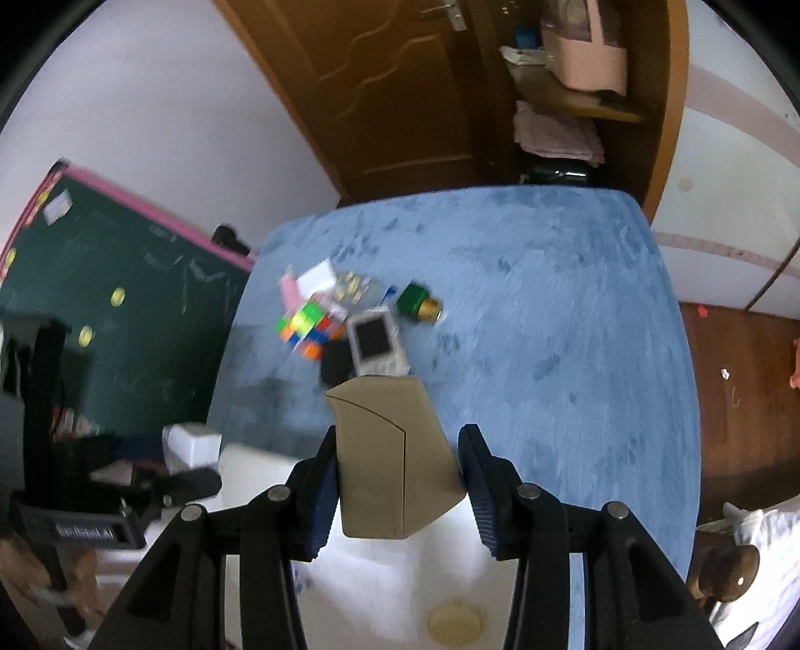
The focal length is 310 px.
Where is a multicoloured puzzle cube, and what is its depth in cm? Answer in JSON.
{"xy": [304, 330], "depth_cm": 33.8}
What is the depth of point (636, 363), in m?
0.258
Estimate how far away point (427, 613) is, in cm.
22.7
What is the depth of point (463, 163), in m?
1.176
